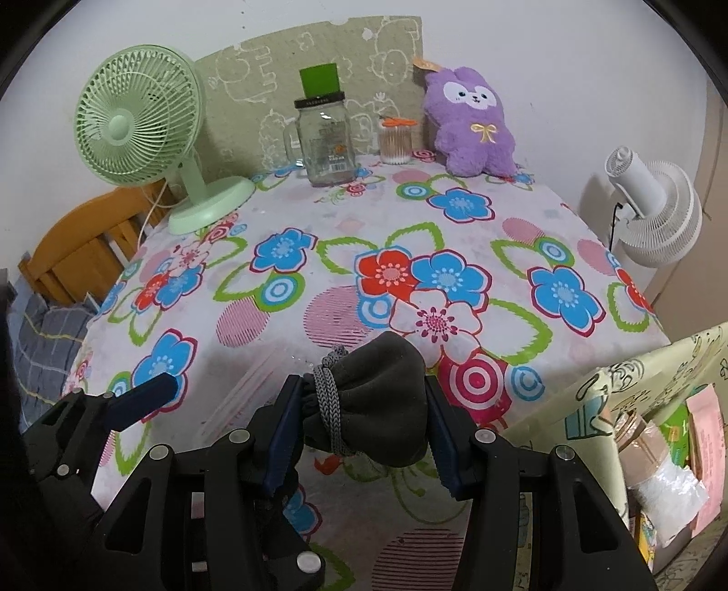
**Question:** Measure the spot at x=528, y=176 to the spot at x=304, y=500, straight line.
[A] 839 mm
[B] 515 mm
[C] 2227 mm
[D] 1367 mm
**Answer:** B

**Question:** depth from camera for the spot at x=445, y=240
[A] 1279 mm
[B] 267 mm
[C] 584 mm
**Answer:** B

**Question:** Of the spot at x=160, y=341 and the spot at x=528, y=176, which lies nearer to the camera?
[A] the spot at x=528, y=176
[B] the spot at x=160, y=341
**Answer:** B

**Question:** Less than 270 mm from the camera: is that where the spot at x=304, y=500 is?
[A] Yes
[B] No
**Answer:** A

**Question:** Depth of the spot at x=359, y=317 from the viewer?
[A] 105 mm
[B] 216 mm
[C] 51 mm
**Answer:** B

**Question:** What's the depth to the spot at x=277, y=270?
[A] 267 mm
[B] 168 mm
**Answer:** A

